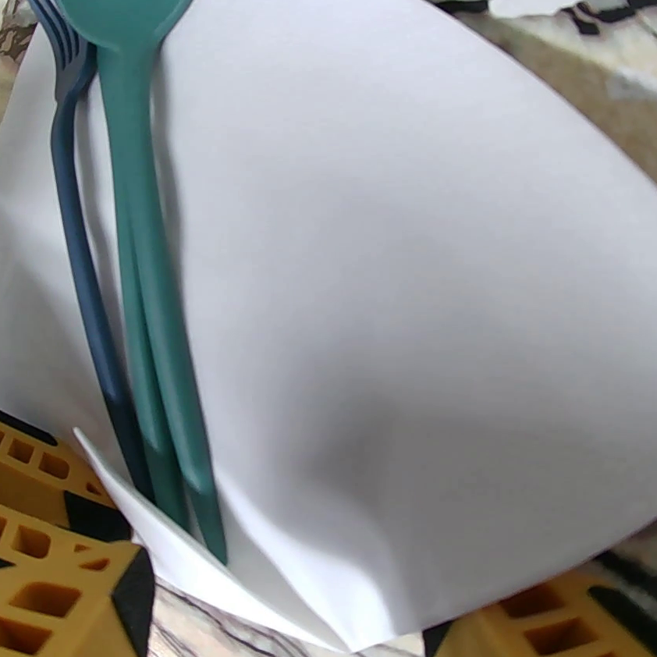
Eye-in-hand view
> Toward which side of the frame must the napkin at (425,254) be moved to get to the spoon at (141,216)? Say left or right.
left
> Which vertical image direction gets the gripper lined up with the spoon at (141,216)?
up
